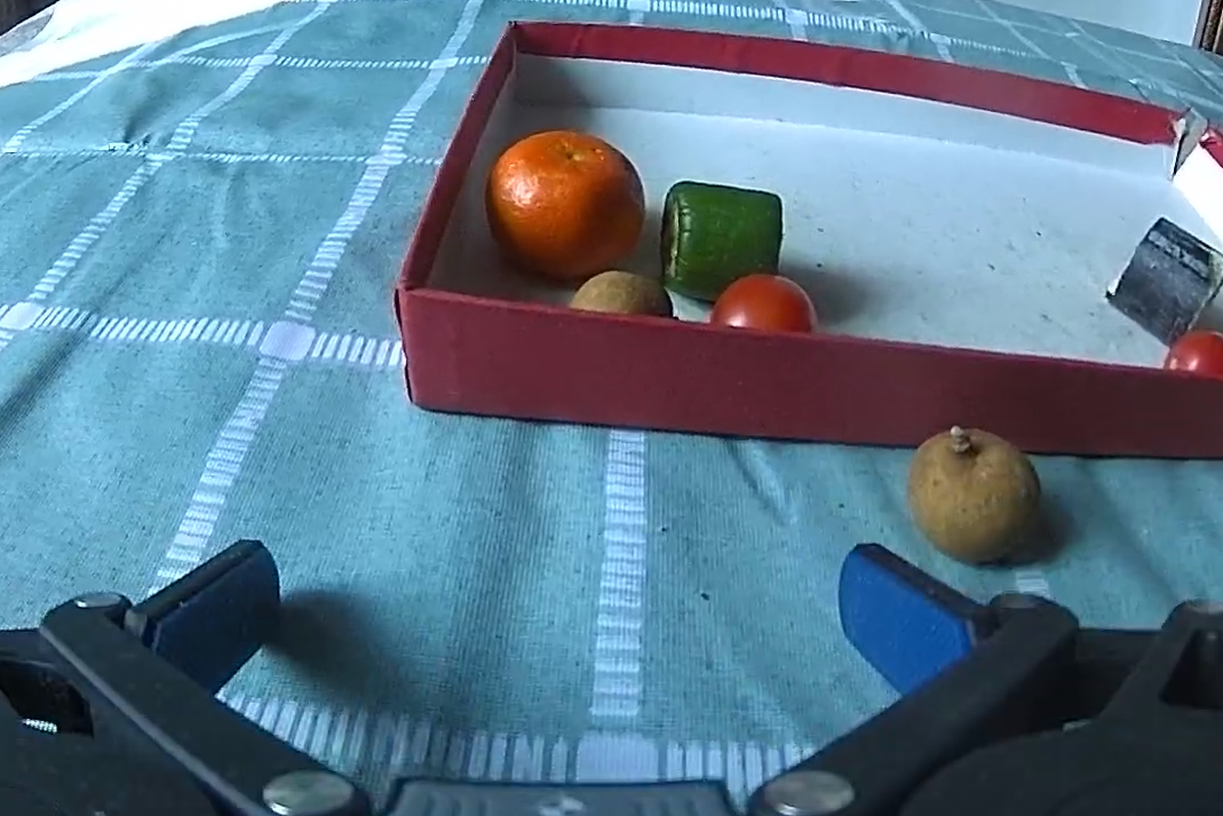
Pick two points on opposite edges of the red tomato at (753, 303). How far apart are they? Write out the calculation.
Physical size ~ 2.4 cm
Opposite edges: (714, 303), (811, 303)
Size in pixels = 811 - 714 = 97 px
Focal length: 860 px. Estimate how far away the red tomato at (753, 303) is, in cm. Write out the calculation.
Distance = focal length * physical size / size in pixels = 860 * 2.4 / 97 = 21.3 cm
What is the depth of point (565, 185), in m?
0.22
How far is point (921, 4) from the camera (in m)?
0.54
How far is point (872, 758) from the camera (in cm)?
6.4
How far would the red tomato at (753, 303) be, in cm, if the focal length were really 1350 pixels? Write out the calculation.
Distance = focal length * physical size / size in pixels = 1350 * 2.4 / 97 = 33.4 cm
